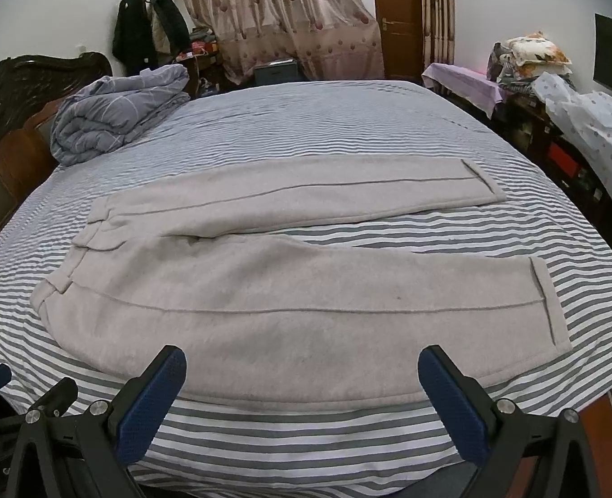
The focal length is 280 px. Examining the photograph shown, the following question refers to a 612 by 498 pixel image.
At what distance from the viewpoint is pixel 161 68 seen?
3.797 ft

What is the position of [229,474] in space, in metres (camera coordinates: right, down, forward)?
(-0.067, 0.192, 0.173)

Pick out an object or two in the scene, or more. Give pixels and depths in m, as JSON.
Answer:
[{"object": "rolled grey-lavender quilt", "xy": [111, 115], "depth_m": 0.785}]

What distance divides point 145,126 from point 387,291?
45.90 inches

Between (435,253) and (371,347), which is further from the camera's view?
(435,253)

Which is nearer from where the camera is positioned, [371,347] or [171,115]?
[371,347]

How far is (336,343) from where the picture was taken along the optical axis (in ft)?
0.867

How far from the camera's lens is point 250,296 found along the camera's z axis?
31.2cm

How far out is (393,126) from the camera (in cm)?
70.5

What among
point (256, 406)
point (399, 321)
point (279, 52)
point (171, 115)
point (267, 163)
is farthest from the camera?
point (279, 52)

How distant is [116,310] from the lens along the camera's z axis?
1.003ft

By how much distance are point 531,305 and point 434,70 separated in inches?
115.79

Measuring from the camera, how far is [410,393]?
0.219 metres

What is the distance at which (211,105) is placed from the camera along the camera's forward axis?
1077 mm

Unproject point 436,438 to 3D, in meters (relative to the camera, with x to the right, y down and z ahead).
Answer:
(0.117, 0.164, 0.183)

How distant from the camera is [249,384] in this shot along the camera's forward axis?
23.6 cm

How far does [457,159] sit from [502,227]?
0.809 feet

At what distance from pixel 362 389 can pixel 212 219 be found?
1.085 feet
